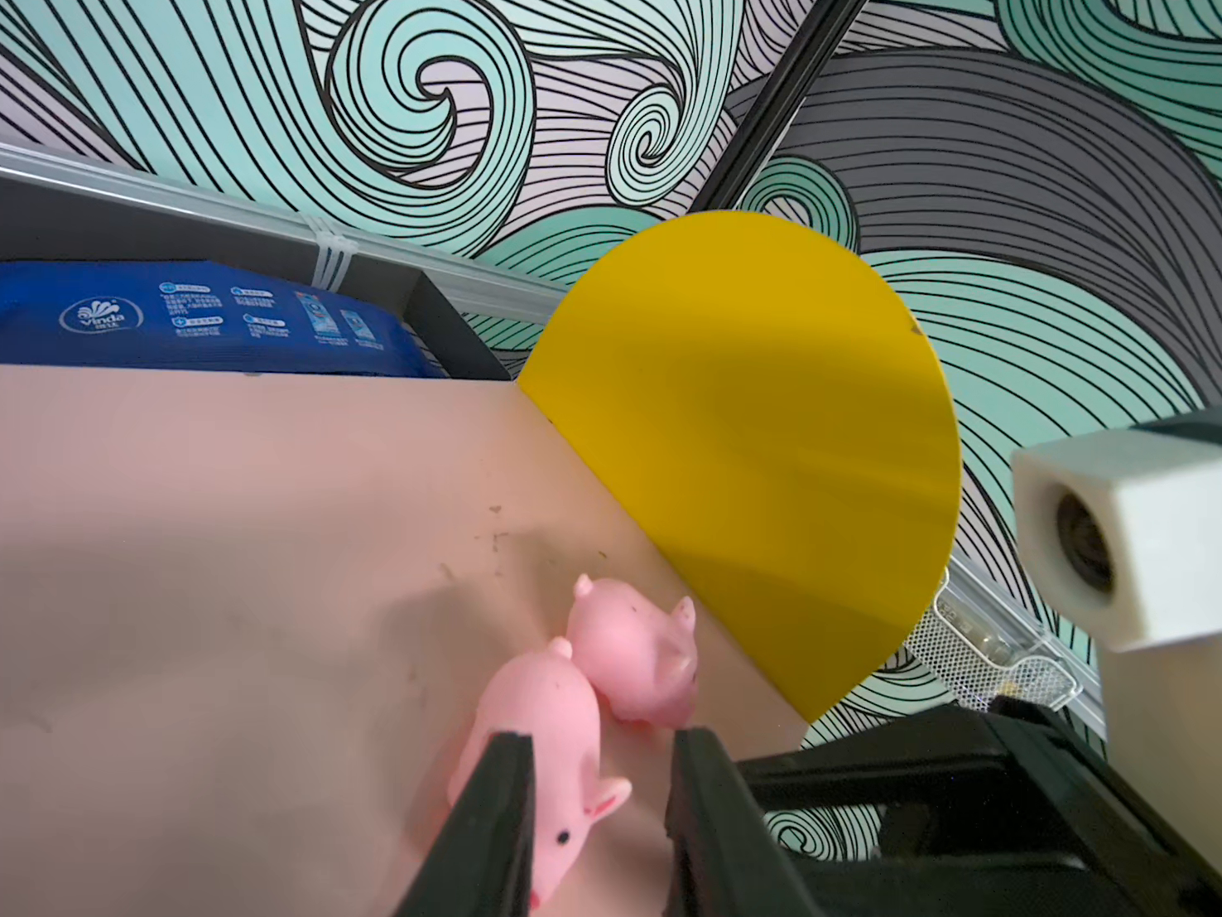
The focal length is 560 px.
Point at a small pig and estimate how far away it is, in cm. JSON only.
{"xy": [637, 661], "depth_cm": 16.8}
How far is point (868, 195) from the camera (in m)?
0.523
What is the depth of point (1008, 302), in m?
0.470
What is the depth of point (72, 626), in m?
0.115
